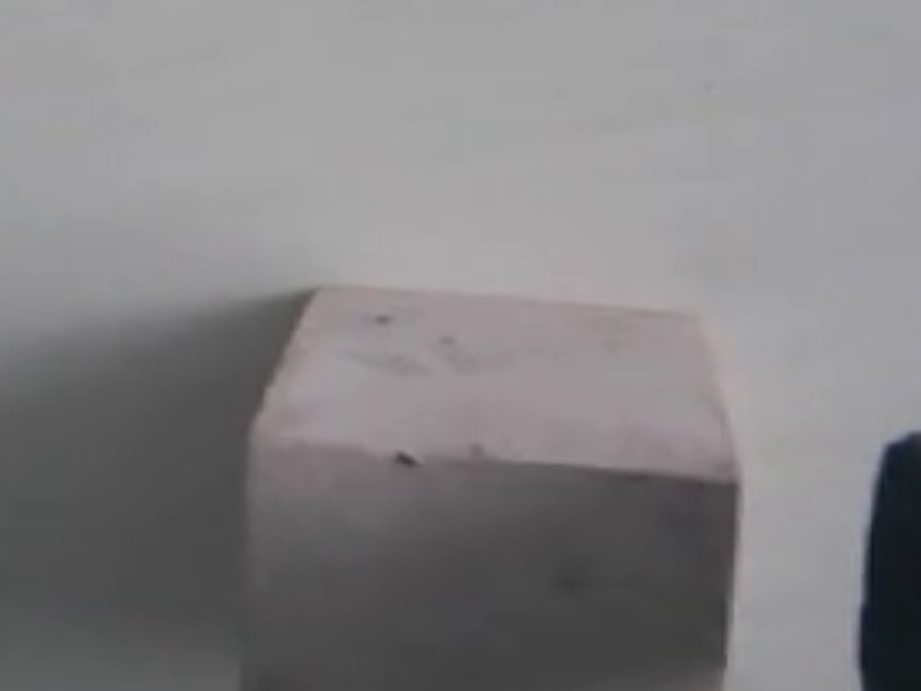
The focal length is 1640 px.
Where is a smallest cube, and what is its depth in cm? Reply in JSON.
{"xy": [485, 592], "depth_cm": 13.5}
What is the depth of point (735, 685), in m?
0.177
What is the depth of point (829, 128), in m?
0.164
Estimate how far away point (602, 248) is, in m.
0.169
